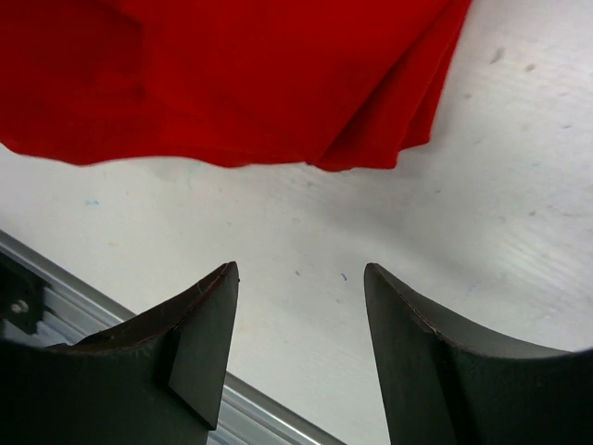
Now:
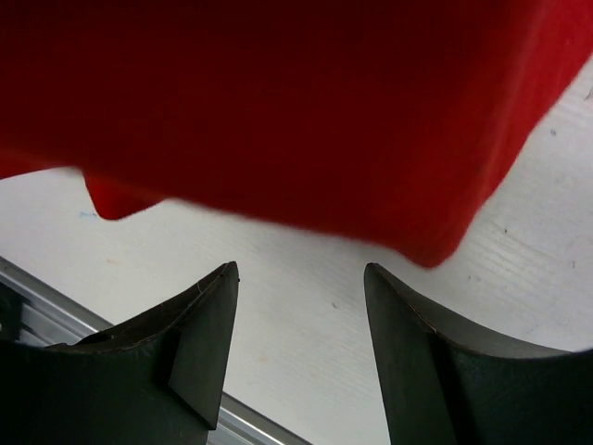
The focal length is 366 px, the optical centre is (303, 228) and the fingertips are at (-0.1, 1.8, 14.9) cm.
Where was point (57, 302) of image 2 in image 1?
[77, 288]
